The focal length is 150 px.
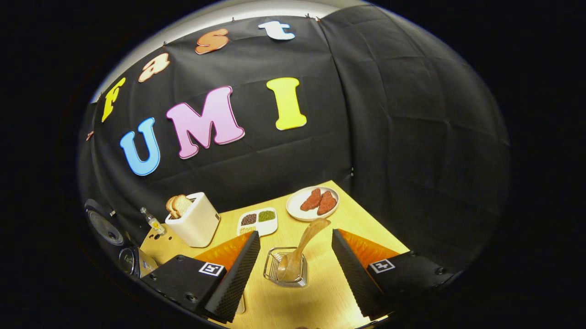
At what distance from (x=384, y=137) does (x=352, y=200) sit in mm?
447

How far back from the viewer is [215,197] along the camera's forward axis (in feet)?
2.184

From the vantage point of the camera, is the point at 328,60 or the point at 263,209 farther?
the point at 328,60

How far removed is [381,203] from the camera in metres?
0.784

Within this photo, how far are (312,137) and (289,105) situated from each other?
0.224 metres

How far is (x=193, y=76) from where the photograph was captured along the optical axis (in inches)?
17.80

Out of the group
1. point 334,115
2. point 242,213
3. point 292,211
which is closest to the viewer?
point 292,211

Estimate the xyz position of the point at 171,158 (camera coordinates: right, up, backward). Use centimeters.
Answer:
(-61.0, 5.4, -53.7)

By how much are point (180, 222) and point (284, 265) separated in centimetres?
37.6

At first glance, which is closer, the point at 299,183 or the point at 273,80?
the point at 273,80

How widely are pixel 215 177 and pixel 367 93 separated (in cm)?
93.3

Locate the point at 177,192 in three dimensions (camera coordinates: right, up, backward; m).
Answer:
(-0.619, -0.149, -0.588)

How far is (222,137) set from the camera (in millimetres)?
604

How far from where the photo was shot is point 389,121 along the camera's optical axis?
23.55 inches

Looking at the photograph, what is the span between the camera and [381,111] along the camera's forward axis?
612 millimetres

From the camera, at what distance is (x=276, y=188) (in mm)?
761

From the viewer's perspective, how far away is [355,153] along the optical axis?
2.772 feet

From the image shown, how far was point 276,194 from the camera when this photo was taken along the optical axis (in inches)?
30.30

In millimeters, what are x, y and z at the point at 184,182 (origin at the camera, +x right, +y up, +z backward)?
(-560, -84, -591)

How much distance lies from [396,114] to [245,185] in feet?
2.834

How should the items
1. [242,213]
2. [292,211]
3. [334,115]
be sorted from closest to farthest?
[292,211], [242,213], [334,115]

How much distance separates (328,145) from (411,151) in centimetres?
45.9

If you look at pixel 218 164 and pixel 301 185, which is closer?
pixel 218 164
